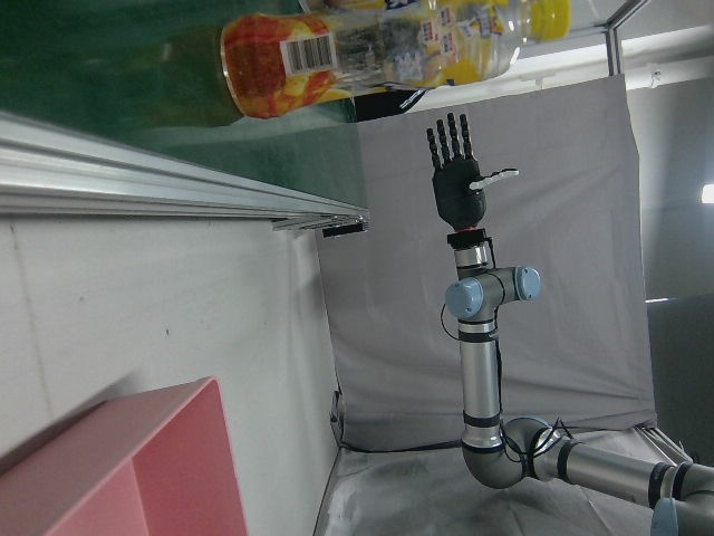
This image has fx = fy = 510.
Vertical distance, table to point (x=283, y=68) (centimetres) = 3.7
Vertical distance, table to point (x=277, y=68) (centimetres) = 3.4
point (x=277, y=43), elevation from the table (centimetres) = 3.7
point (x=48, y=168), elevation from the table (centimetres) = 0.0
